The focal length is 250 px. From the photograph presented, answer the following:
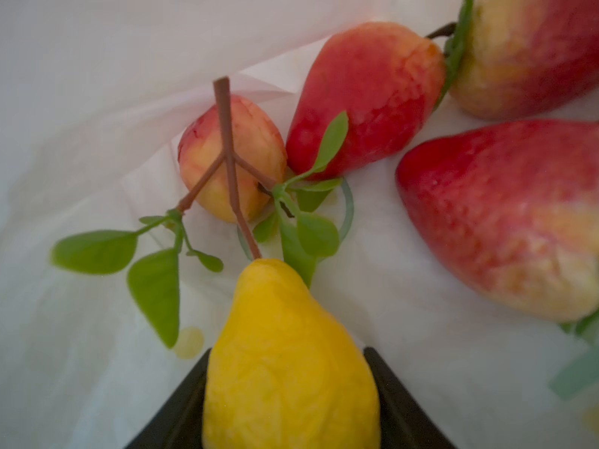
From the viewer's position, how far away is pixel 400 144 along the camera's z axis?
124 millimetres

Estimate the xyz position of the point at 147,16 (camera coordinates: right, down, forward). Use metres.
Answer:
(-0.160, -0.204, 0.252)

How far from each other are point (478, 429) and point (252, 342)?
8.3cm

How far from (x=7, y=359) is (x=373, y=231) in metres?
0.22

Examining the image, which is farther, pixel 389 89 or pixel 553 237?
pixel 389 89

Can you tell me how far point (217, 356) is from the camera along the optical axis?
0.07 metres

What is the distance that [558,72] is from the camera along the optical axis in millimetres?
101

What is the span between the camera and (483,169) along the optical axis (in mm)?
90

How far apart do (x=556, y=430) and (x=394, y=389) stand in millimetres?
58

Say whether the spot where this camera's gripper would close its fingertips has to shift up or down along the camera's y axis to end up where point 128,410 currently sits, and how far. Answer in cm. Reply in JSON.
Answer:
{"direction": "down", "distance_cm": 3.1}

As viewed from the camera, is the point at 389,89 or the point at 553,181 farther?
the point at 389,89

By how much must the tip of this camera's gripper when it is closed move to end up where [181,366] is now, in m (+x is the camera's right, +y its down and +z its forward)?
(-0.051, 0.013, 0.021)

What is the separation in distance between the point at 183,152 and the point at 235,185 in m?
0.03

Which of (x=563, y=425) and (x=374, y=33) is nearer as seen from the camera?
(x=563, y=425)

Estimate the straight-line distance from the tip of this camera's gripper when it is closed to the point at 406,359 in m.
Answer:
0.05

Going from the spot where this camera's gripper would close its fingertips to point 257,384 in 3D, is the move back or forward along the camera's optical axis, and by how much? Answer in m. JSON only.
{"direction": "back", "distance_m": 0.031}

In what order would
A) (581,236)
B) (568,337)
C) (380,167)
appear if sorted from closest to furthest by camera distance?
(581,236)
(568,337)
(380,167)

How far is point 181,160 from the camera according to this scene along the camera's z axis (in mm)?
124

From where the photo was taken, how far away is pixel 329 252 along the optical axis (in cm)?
11.9

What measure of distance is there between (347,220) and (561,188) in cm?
7.2

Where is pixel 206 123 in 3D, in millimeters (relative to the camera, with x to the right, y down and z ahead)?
(-46, -47, 122)

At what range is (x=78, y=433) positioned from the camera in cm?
11.4

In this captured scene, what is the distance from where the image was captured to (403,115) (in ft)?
0.37

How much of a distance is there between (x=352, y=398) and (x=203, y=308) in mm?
84

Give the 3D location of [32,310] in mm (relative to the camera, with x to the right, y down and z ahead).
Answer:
(-165, 49, 146)

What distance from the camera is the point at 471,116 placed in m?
0.13

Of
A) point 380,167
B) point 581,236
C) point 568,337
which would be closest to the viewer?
point 581,236
